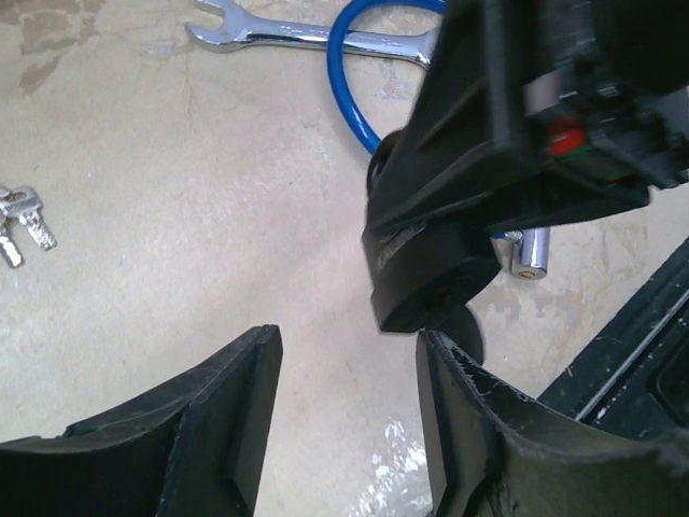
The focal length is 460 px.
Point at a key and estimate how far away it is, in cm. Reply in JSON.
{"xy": [20, 205], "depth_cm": 26.9}
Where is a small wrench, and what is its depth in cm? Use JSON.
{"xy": [245, 29], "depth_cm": 33.6}
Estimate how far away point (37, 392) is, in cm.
25.0
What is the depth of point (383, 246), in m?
0.186
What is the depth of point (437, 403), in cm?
11.6
